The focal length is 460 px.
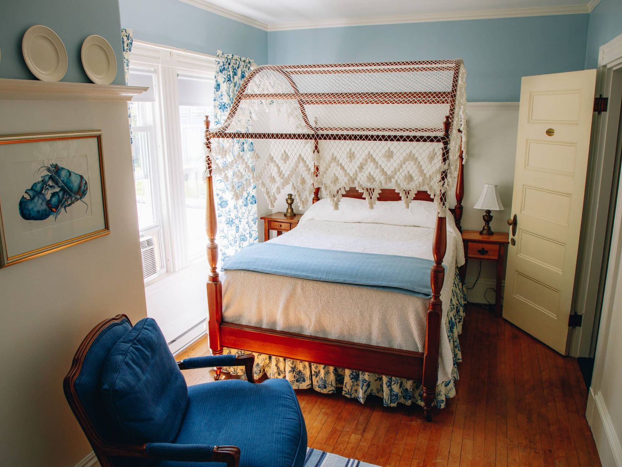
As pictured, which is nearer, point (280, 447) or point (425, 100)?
point (280, 447)

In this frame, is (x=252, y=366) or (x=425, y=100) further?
(x=425, y=100)

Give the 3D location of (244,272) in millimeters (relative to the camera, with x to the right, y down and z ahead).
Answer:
(-424, 248, 2950)

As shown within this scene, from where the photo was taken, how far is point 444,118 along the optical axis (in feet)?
11.9

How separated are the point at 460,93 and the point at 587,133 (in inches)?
39.4

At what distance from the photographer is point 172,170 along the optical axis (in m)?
3.48

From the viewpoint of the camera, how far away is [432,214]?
4000 mm

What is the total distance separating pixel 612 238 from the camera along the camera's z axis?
2475 mm

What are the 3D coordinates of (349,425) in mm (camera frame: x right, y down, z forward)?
(222, 1112, 2683)

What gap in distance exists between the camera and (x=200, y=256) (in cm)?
397

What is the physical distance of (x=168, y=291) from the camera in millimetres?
3472

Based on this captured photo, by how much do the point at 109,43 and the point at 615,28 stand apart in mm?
2930

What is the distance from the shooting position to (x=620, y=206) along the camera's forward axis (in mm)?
2375

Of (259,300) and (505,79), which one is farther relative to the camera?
(505,79)

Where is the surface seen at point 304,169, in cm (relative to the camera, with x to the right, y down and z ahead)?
(-4, -35, 255)

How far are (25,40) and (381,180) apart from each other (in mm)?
1654

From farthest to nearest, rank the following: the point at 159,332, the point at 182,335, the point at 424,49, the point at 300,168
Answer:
the point at 424,49 → the point at 182,335 → the point at 300,168 → the point at 159,332

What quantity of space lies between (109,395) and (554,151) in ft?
10.8

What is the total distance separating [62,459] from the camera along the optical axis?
2.01 metres

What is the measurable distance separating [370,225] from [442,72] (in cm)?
136

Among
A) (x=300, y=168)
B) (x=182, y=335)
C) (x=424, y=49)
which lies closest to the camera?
(x=300, y=168)

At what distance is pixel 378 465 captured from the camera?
236cm

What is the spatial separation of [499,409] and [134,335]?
85.6 inches
